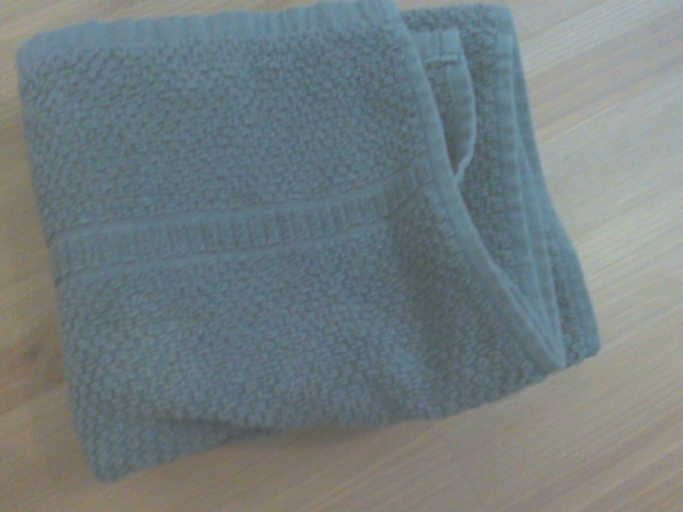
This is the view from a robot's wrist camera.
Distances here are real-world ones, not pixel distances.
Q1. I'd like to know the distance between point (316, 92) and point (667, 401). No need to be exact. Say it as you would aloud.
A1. twenty centimetres

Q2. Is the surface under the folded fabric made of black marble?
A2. No, it looks like light wood.

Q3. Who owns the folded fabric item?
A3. The photo can't tell us that.

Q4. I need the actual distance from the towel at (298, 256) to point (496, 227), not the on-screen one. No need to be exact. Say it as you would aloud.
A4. eight centimetres

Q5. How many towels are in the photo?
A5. One.

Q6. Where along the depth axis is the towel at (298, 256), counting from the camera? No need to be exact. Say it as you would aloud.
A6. twenty-five centimetres

